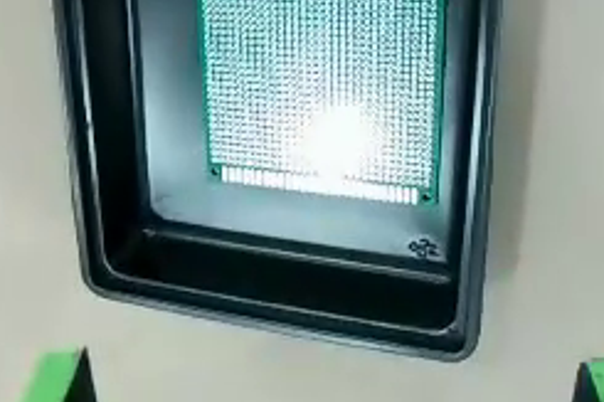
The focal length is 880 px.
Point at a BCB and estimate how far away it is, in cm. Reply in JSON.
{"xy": [321, 8], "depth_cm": 27.1}
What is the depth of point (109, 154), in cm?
29.3
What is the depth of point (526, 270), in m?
0.29
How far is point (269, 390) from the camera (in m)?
0.34
